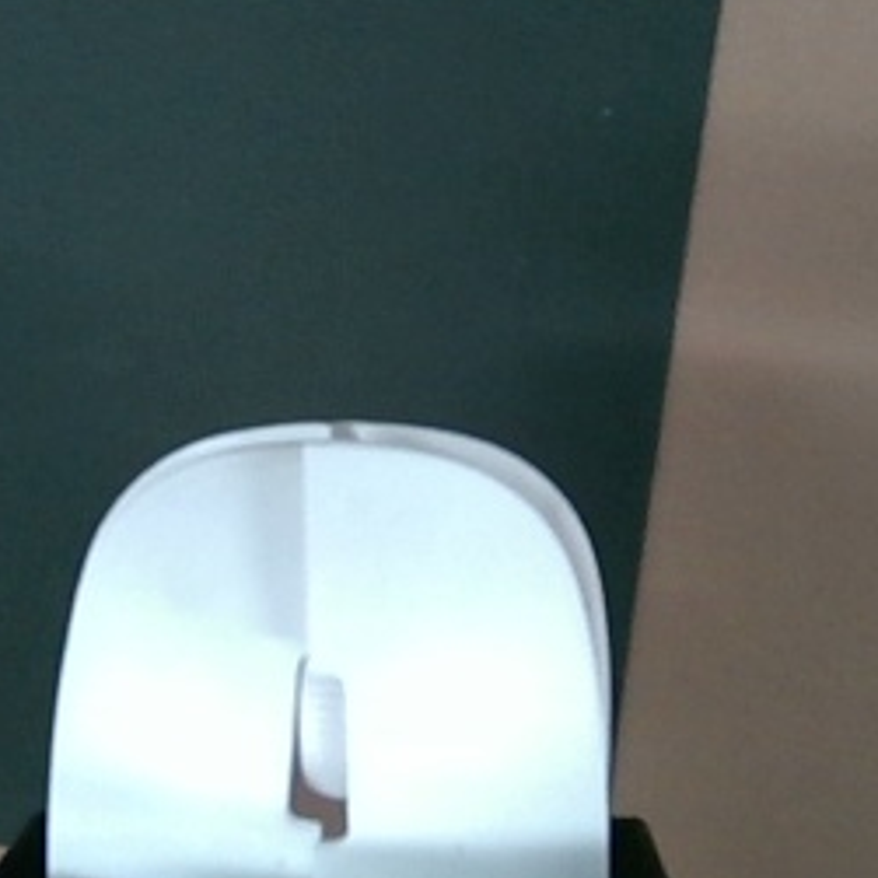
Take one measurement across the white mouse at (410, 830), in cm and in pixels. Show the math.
Physical size ≈ 5.5 cm
Edge pixels: (50, 830), (606, 830)
Size in pixels = 606 - 50 = 556 px
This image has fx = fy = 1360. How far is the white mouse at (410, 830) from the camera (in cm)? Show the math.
Depth = focal length × physical size / size in pixels = 1360 × 5.5 / 556 = 13.5 cm
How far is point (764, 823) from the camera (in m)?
0.282
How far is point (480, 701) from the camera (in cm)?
12.8
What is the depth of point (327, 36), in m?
0.252
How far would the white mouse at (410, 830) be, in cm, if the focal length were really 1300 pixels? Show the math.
Depth = focal length × physical size / size in pixels = 1300 × 5.5 / 556 = 12.9 cm
